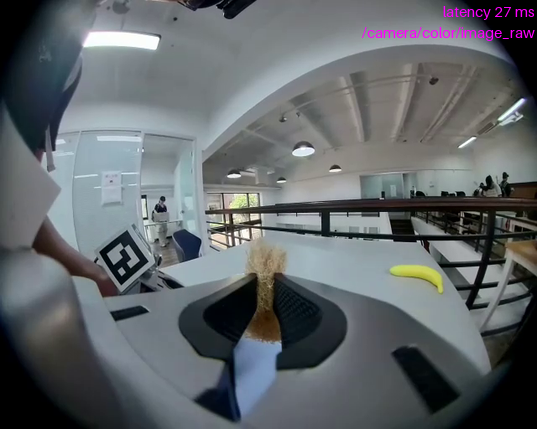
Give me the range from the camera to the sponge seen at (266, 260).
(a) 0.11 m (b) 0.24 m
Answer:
a
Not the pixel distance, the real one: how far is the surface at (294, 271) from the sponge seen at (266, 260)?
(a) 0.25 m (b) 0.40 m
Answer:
b
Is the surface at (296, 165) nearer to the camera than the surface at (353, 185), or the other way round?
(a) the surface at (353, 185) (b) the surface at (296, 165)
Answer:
a
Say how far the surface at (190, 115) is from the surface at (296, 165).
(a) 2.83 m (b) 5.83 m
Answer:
b
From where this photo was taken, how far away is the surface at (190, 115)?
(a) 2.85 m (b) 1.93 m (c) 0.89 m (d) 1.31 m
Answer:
b
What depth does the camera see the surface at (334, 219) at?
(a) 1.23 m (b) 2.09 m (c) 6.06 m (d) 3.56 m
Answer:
c
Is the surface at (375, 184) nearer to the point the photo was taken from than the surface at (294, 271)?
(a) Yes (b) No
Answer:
b
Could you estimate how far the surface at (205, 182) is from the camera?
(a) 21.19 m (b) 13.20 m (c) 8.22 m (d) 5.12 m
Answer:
d
